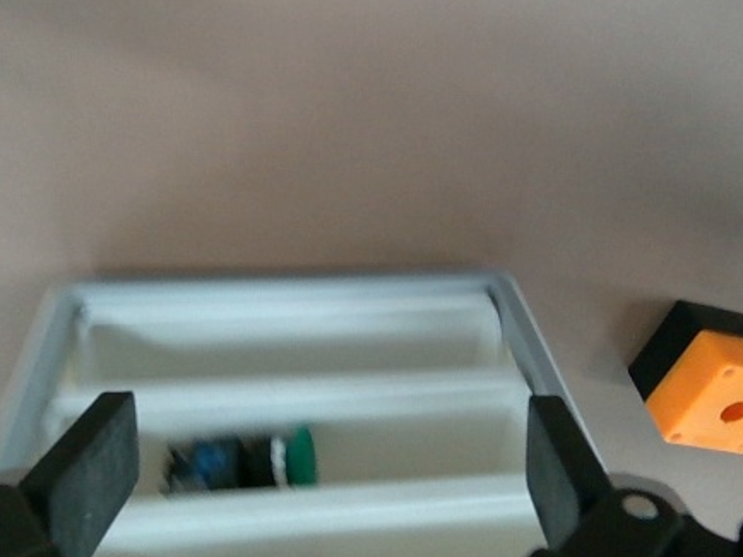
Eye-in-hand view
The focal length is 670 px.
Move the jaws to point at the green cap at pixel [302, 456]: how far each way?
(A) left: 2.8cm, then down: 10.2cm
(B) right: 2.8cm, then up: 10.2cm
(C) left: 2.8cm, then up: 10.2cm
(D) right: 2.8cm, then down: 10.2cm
A
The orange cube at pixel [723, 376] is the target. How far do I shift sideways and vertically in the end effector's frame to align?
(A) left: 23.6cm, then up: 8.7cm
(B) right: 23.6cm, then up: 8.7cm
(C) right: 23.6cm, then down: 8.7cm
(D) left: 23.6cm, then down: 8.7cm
C
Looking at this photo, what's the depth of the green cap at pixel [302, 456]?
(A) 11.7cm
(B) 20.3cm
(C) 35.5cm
C
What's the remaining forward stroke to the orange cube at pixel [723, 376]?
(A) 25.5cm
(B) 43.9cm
A
